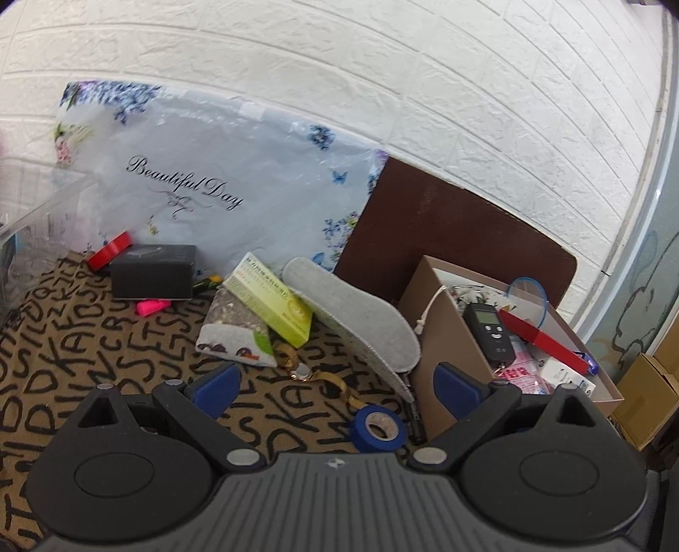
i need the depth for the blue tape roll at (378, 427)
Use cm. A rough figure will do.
About 30cm

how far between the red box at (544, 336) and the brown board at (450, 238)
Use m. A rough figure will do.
About 0.21m

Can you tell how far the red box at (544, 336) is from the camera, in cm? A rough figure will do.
About 31cm

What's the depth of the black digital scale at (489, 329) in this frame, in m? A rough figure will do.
About 0.32m

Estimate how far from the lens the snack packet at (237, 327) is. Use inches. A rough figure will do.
About 12in

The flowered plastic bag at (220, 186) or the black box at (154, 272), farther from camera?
The flowered plastic bag

